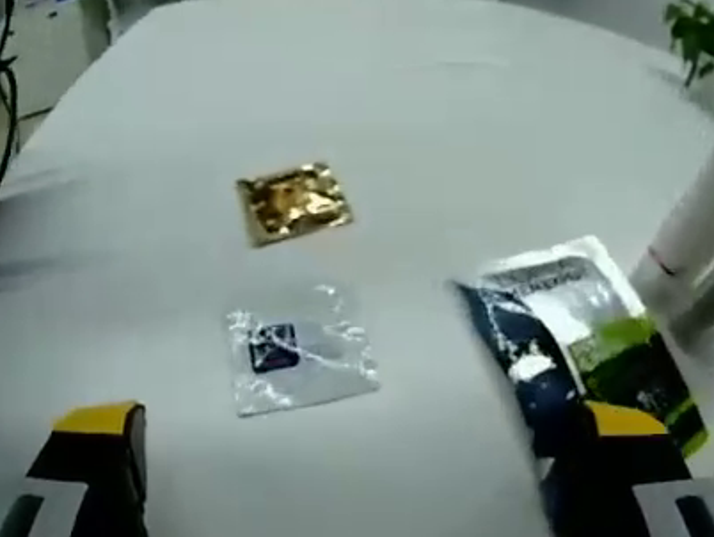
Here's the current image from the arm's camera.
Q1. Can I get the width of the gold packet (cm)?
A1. 6

